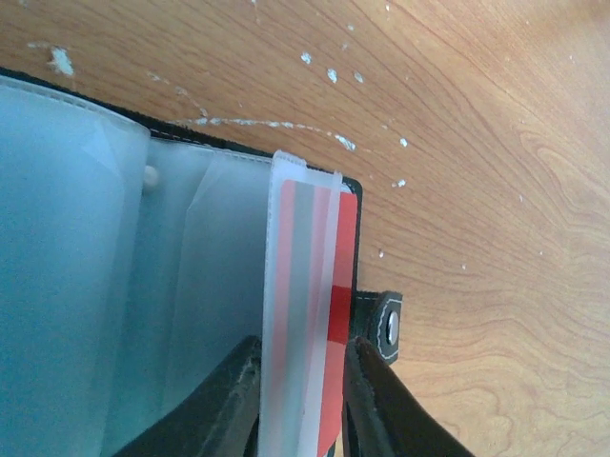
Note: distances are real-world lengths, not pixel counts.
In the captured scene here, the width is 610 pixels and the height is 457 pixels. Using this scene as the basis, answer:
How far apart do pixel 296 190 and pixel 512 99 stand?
19.9 cm

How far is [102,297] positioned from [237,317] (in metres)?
0.032

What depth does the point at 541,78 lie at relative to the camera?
248 millimetres

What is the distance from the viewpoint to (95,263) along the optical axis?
73 millimetres

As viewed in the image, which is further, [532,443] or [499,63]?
[532,443]

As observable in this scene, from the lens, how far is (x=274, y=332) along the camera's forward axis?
8.1cm

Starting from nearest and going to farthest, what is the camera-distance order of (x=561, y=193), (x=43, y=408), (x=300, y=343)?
1. (x=43, y=408)
2. (x=300, y=343)
3. (x=561, y=193)

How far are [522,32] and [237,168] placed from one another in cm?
23.1

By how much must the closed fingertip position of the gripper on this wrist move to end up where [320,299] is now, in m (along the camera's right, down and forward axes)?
(0.003, -0.014, 0.000)

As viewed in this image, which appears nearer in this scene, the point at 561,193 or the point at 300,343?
the point at 300,343

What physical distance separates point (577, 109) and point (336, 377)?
0.307 meters

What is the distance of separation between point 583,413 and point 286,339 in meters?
0.350

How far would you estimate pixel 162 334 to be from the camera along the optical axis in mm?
88

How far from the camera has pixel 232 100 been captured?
0.368 feet

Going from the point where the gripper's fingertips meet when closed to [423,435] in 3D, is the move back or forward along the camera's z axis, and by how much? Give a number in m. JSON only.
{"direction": "back", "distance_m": 0.043}

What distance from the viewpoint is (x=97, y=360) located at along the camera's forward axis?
0.076 meters

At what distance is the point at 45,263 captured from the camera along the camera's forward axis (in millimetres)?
67

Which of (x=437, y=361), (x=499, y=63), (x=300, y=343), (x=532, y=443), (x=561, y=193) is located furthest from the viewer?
(x=561, y=193)

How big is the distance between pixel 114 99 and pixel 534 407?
0.297 m

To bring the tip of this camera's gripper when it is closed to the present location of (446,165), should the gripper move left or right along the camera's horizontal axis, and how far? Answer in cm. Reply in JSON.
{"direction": "right", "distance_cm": 6.8}

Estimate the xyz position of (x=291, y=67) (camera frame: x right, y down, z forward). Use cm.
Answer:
(-0.5, -5.4, 12.5)

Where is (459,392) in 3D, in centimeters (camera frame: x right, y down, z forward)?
(8.0, 8.6, 19.2)

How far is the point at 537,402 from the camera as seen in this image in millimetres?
250

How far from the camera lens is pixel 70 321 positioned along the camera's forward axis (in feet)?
0.229

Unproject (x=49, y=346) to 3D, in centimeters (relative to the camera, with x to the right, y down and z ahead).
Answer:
(-4.7, 2.2, 6.8)

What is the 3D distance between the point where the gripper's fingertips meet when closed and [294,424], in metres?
0.017
